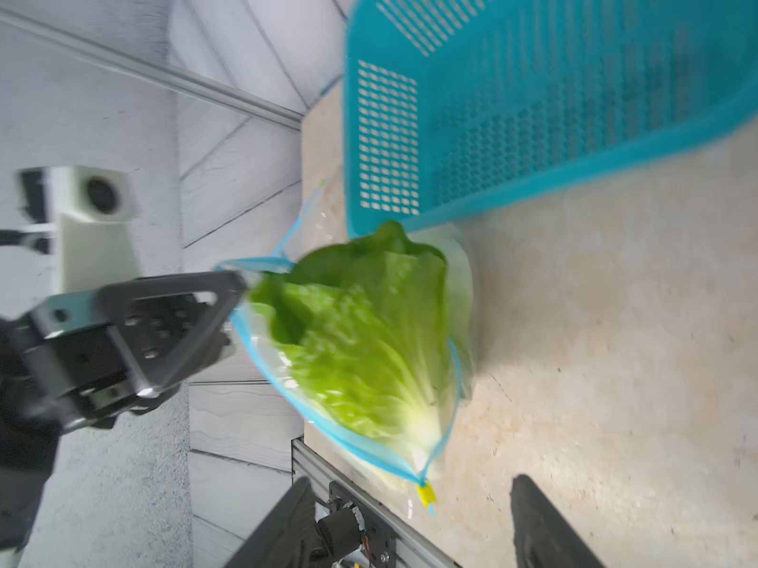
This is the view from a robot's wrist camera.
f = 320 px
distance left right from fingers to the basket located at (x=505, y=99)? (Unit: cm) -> right 8.9
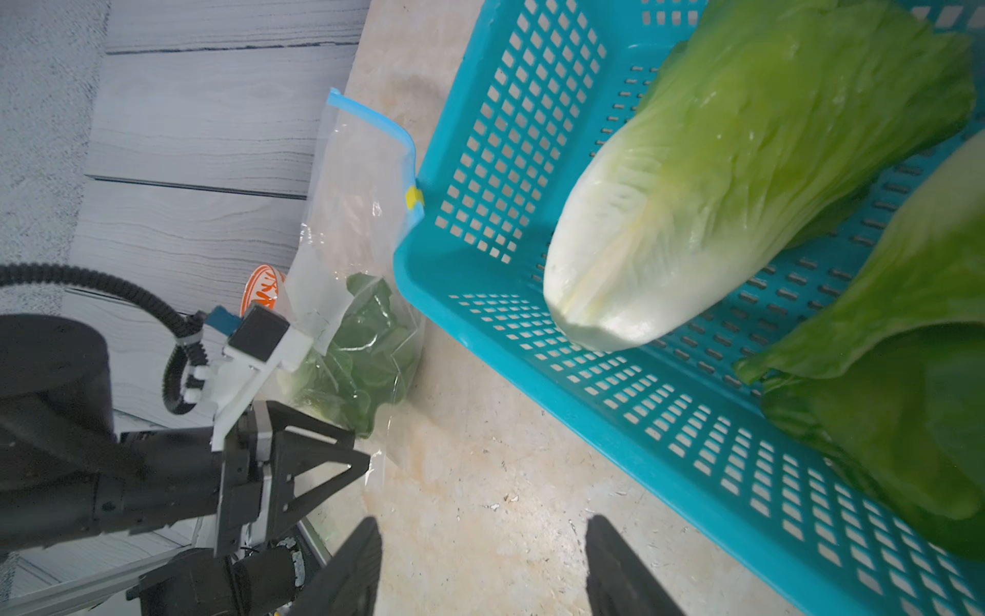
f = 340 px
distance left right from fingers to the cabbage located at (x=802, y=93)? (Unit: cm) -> right 11.0
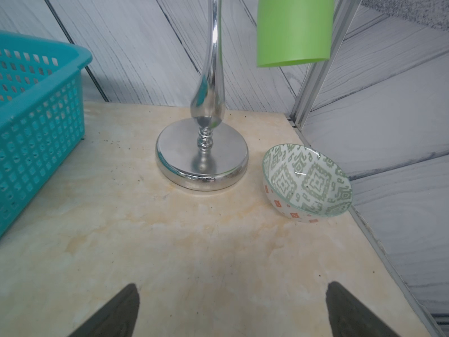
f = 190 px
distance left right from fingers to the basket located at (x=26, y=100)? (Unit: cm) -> left 16.7
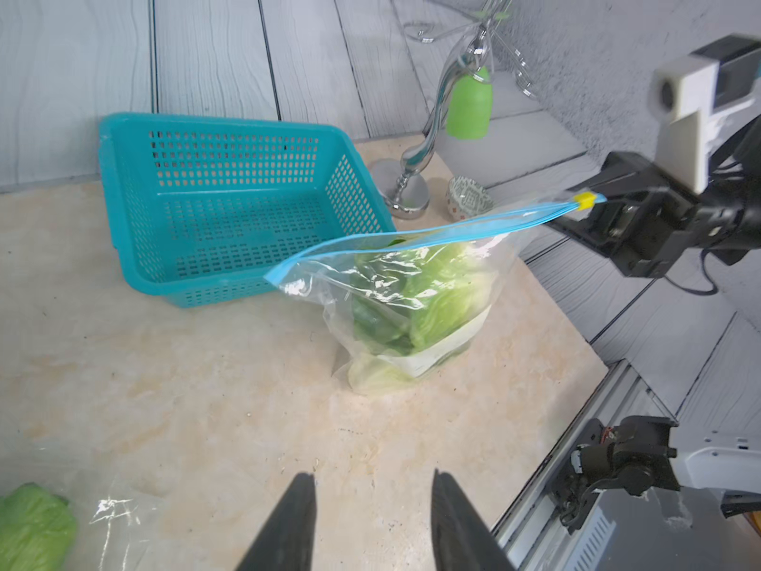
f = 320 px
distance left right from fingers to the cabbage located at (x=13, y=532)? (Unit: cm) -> left 26.7
